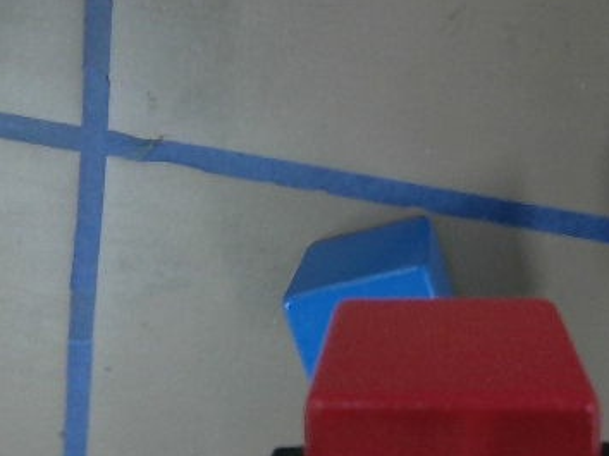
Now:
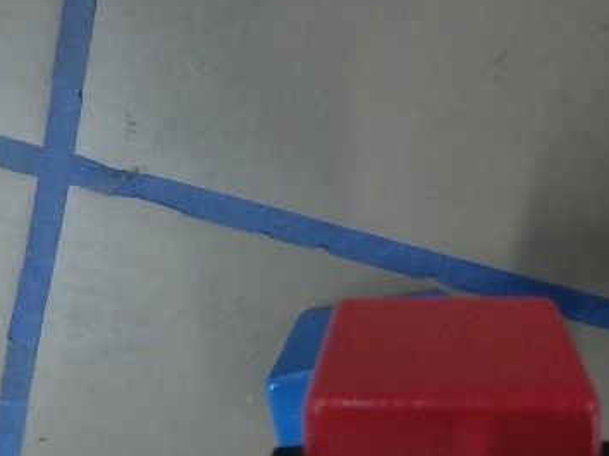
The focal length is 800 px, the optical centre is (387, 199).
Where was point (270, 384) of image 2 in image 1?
[287, 302]
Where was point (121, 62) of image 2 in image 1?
[138, 49]
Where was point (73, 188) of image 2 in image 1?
[110, 158]
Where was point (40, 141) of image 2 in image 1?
[79, 122]
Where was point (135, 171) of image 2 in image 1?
[159, 139]
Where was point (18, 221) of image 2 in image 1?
[67, 189]
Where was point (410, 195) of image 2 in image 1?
[390, 138]
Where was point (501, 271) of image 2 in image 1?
[472, 194]
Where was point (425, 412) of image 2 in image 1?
moved
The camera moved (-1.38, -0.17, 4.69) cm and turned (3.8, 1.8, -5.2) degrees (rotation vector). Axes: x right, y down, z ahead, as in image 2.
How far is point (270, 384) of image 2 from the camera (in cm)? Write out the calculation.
Match in image 1: (287, 302)
Lens distortion: small
With the camera's turn undone = (287, 302) rotated by (-3.8, -1.8, 5.2) degrees = (249, 346)
Shift in y = 346 - 384 = -38 px
Pixels from centre = 346 - 199 = 147 px
Depth = (focal length · move down - pixels from centre · move ahead) / shift = (800 · (-0.17) - 147 · 4.69) / (-38) = (-136 - 689.43) / (-38) = -825.43 / (-38) = 21.7 cm
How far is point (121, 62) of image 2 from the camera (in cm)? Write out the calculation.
Match in image 1: (138, 49)
Lens distortion: small
With the camera's turn undone = (138, 49) rotated by (-3.8, -1.8, 5.2) degrees = (125, 79)
Shift in y = 79 - 62 = 17 px
Pixels from centre = 79 - 199 = -120 px
Depth = (focal length · move down - pixels from centre · move ahead) / shift = (800 · (-0.17) - (-120) · 4.69) / 17 = (-136 - (-562.8)) / 17 = 426.8 / 17 = 25.1 cm
